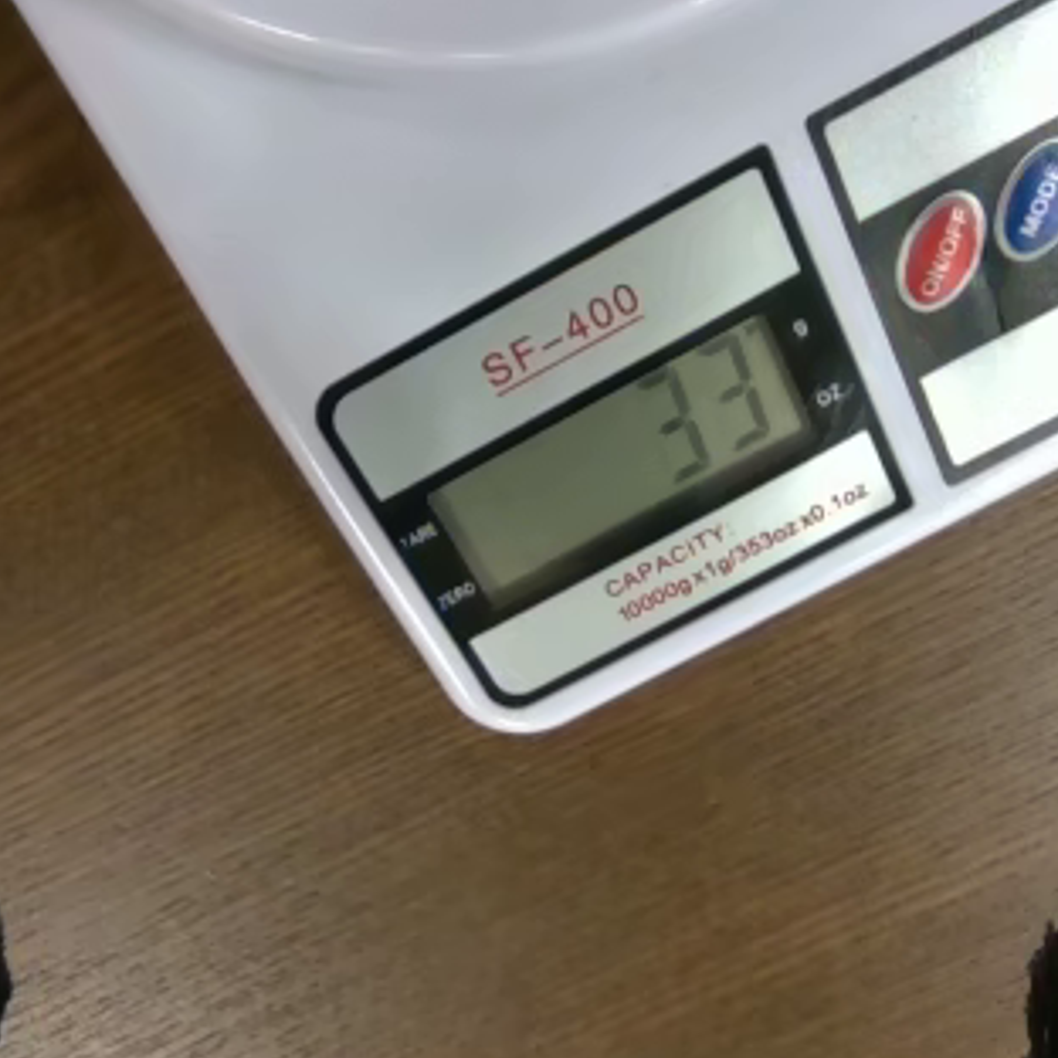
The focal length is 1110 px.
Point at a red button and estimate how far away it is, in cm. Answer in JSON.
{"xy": [937, 256], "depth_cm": 14.8}
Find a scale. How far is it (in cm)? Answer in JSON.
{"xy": [696, 256], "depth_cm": 14.5}
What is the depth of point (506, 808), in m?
0.19
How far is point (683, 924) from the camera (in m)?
0.20
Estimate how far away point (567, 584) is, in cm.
16.1
